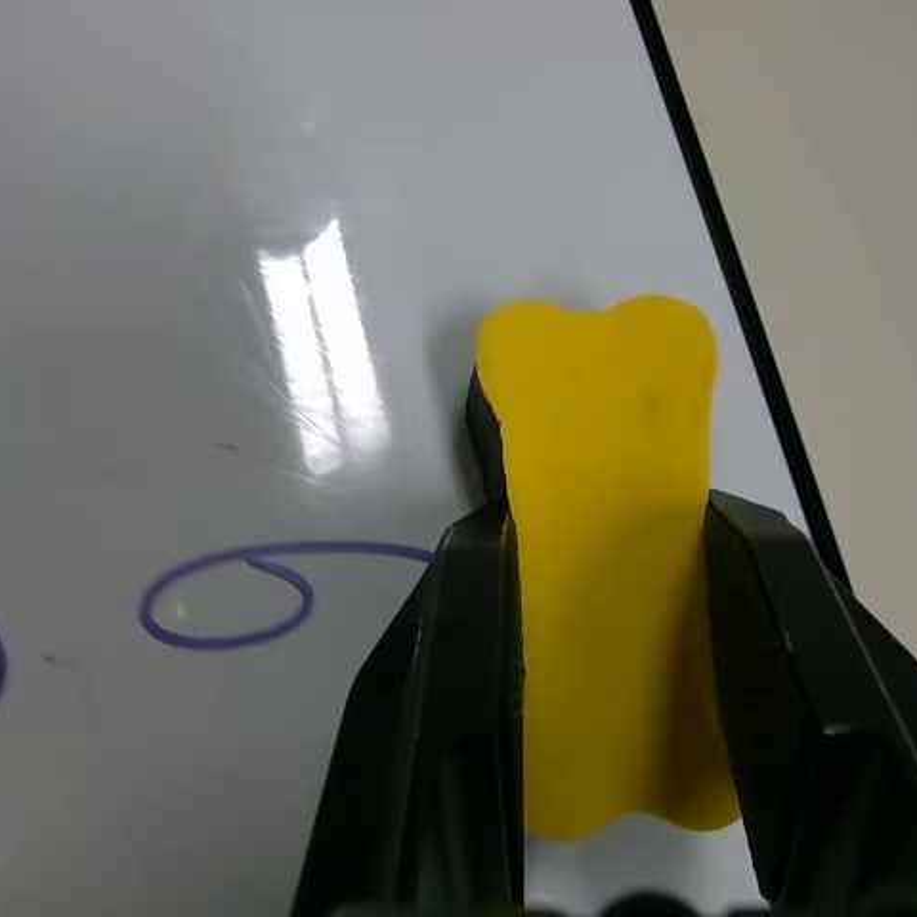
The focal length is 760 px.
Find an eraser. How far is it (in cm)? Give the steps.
Position in the image: (602, 499)
Edges: (594, 312), (617, 818)
Size in the image = sqrt((617 - 594)^2 + (818 - 312)^2) = 507 px
Actual size: about 6.2 cm
Depth = focal length * actual size / size in the image = 760 * 6.2 / 507 = 9.3 cm
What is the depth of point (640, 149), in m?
0.135
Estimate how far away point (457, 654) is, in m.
0.067
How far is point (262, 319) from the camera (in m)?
0.120
